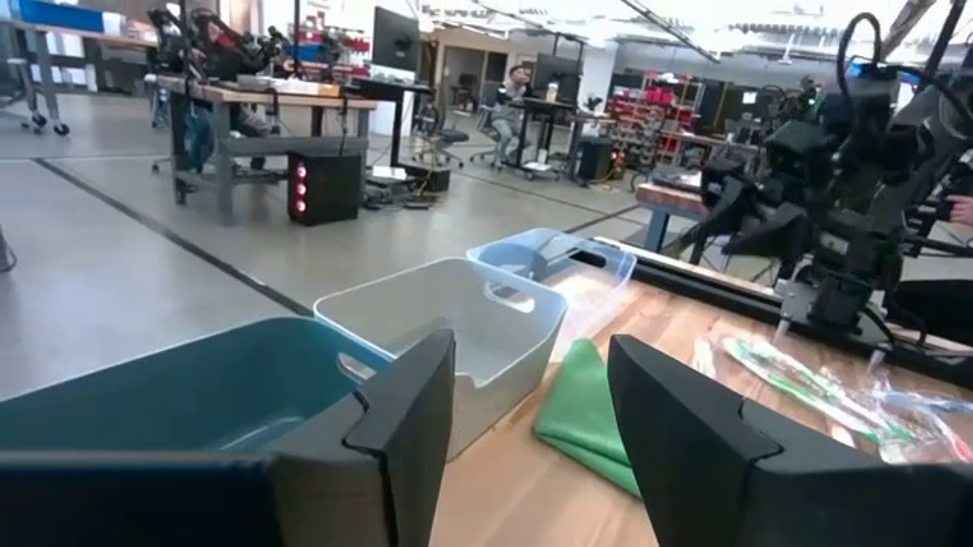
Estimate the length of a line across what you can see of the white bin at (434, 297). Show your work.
Real size ≈ 15.5 cm
Opposite edges: (405, 270), (524, 397)
Apparent size = √((524 - 405)² + (397 - 270)²) = 174 px
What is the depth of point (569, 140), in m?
6.084
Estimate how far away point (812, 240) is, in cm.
47.0
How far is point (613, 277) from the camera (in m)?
0.680
